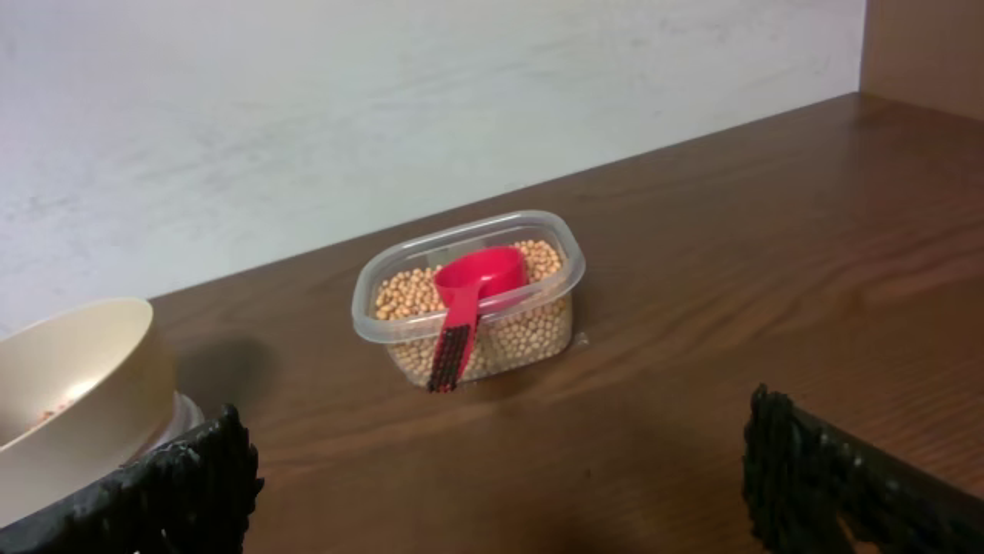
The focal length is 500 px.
In the photo, does the bowl at [86, 363] appear to the left of the hand? True or false? Answer: True
aligned with the red plastic scoop within 50 millimetres? True or false? Answer: False
what's the forward distance to the red plastic scoop from the fingertips along the tool axis
Give it in mm. Answer: 250 millimetres
Teleop check — nudging the hand 120 millimetres forward, would it still be short of the bowl at [86, 363]? True or false? Answer: True
